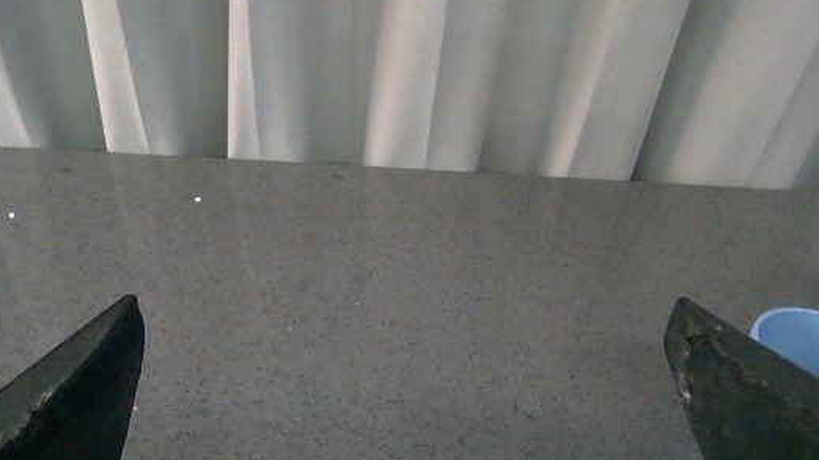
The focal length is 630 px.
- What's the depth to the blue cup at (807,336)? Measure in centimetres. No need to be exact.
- Looks like 36 centimeters.
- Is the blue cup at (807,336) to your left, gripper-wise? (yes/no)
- no
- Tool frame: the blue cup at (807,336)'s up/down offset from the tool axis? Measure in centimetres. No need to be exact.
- Looks like 18 centimeters down.
